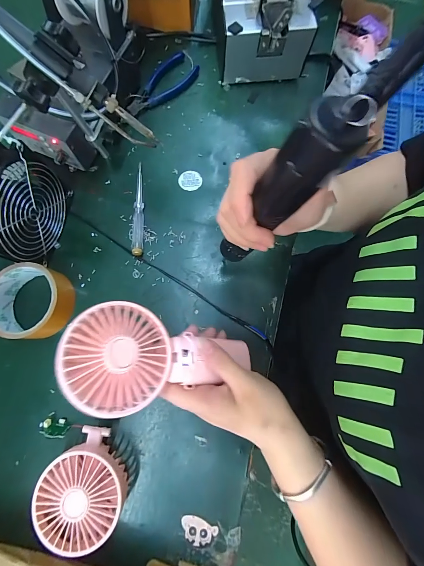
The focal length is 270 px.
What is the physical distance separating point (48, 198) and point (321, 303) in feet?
1.151

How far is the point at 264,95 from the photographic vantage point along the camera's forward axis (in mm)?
420

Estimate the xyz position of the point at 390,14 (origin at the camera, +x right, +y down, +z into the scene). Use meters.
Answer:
(0.541, -0.820, 0.804)

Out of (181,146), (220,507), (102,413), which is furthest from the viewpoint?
(181,146)

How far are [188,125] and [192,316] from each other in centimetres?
29.0

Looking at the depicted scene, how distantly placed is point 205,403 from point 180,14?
0.555 m

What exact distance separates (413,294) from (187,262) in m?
0.245

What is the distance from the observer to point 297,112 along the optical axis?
419 mm

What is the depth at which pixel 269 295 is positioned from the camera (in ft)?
1.200

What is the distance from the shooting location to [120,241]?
37.3 centimetres

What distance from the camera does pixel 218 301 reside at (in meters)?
0.361

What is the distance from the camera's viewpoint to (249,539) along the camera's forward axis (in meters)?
0.986

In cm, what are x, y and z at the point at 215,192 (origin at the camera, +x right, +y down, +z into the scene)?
(0.4, -13.2, 38.5)

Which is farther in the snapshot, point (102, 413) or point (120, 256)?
point (120, 256)

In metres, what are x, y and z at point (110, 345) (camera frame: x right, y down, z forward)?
(-0.082, 0.049, 0.216)

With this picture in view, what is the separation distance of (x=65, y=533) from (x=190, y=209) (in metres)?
0.388

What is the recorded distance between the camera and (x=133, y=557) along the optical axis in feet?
1.016

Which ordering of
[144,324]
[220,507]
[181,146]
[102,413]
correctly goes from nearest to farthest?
[102,413] < [144,324] < [220,507] < [181,146]

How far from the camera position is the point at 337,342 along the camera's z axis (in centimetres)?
25.7

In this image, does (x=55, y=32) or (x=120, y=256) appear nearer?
(x=55, y=32)

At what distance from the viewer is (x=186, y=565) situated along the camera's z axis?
1.010 feet

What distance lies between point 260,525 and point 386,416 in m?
1.122

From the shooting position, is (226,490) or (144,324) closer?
(144,324)
